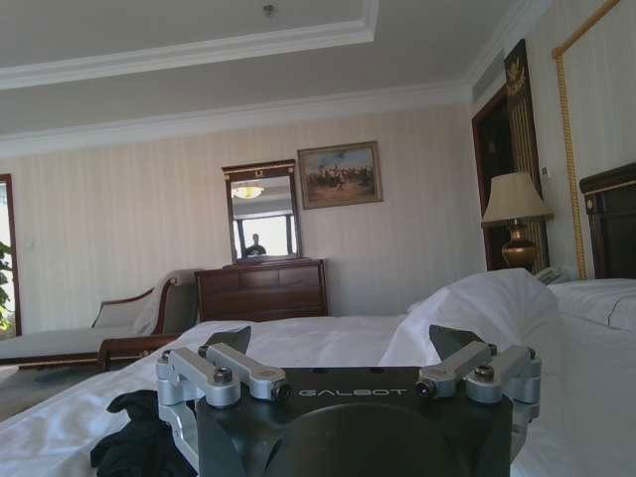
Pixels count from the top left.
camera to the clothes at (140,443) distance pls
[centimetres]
59 cm.
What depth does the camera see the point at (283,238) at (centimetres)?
388 cm.
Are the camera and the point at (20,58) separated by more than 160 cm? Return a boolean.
True
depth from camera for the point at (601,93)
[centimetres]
193 cm.
